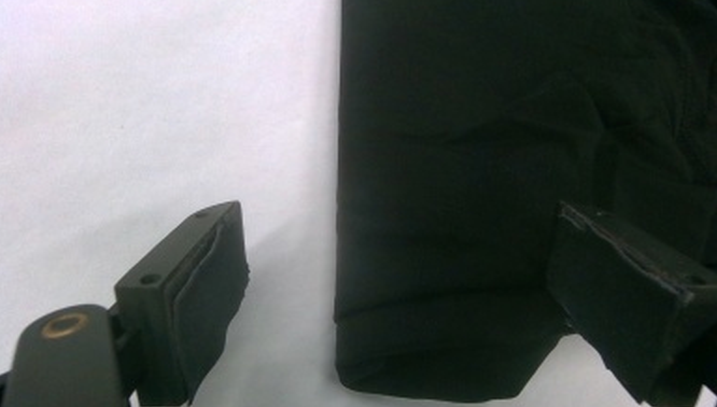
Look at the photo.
[request] Is point (x=299, y=157) less than 25 cm away from where the picture was taken? Write 1 for yes and 0 for no.
[reply] 1
[request] How much more depth does point (x=297, y=221) have than point (x=223, y=396)? (Unit: cm) Leave out the unit.
[reply] 2.1
[request] What's the range from the camera to point (x=704, y=305)? (Unit: cm) Leave out the unit.
[reply] 6.1
[request] Is the gap between the camera and point (x=704, y=210) smaller than 10 cm? Write 1 for yes and 0 for no.
[reply] 0
[request] What's the distance to point (x=555, y=303) from the camera position? (Unit: cm) Leave out the unit.
[reply] 11.6
[request] How far does the camera sit from point (x=689, y=353)? (Unit: cm) Leave out the unit.
[reply] 6.4
